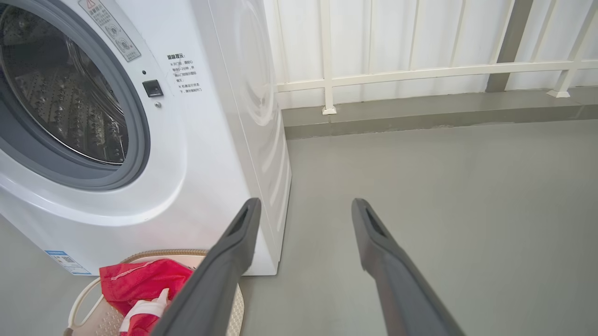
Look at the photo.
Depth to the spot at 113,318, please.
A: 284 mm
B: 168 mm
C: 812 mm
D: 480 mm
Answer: D
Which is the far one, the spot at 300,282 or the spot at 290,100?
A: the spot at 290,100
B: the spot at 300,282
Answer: A
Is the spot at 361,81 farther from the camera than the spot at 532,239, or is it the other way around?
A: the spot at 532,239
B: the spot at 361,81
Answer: B
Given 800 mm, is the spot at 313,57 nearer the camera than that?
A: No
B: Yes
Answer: A
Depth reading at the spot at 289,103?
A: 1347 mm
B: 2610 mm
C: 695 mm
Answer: A
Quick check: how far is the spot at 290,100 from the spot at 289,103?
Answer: 21 mm
